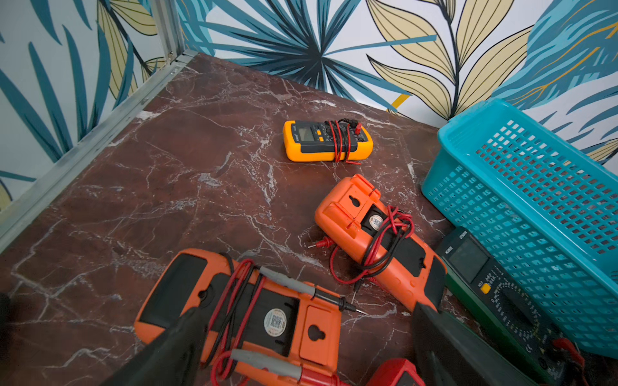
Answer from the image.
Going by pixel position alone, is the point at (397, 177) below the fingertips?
No.
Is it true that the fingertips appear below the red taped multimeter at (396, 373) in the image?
No.
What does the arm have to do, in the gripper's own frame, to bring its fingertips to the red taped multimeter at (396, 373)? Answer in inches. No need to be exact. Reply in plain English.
It's 3 inches right, 5 inches down and 1 inch forward.
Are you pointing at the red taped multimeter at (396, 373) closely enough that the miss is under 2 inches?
no
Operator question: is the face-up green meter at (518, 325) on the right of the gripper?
yes
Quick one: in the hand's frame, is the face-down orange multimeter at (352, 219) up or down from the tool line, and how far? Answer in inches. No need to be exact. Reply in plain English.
The gripper should go 2 inches down.
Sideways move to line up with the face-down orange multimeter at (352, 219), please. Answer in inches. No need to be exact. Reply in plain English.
Maybe 2 inches right.
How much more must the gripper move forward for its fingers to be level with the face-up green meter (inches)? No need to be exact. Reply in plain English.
Something like 4 inches.
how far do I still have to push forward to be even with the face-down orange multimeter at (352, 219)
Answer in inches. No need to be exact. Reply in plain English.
6 inches more.
